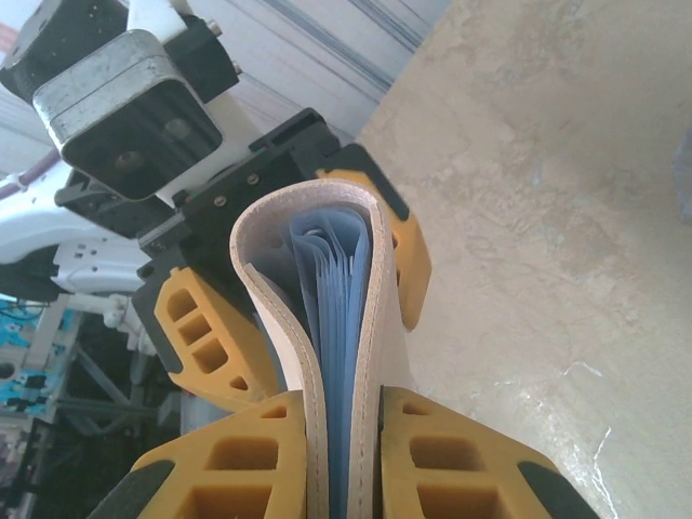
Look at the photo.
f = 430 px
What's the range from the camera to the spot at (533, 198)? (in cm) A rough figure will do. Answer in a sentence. In this image, the depth of the spot at (533, 198) is roughly 38cm.
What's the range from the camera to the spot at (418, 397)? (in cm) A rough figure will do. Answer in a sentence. In this image, the depth of the spot at (418, 397) is roughly 9cm.
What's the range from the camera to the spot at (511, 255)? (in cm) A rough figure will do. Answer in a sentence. In this image, the depth of the spot at (511, 255) is roughly 38cm.
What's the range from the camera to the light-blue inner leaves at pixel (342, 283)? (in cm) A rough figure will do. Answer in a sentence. In this image, the depth of the light-blue inner leaves at pixel (342, 283) is roughly 8cm.
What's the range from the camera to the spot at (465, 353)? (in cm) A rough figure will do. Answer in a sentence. In this image, the depth of the spot at (465, 353) is roughly 38cm.
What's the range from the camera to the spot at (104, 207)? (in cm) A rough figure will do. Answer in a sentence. In this image, the depth of the spot at (104, 207) is roughly 27cm.
